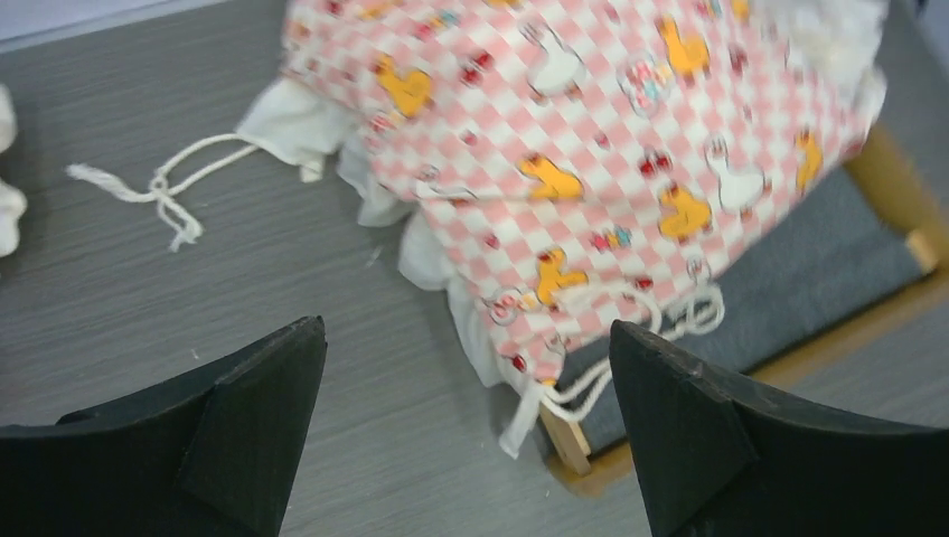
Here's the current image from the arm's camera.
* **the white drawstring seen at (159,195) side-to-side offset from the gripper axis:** 30.4 cm left
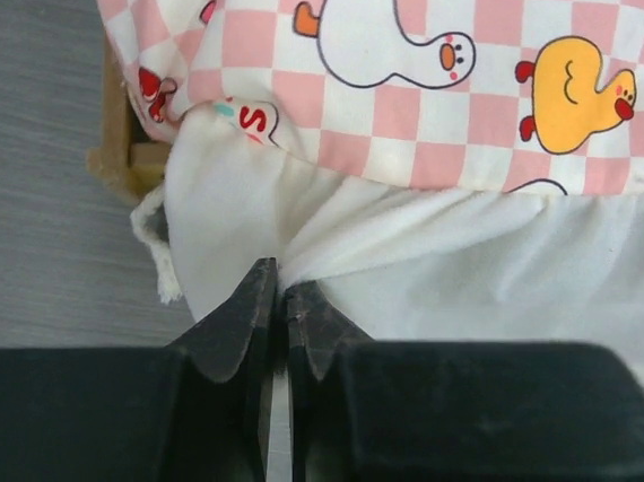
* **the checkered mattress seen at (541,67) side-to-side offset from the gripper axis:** 8.6 cm right
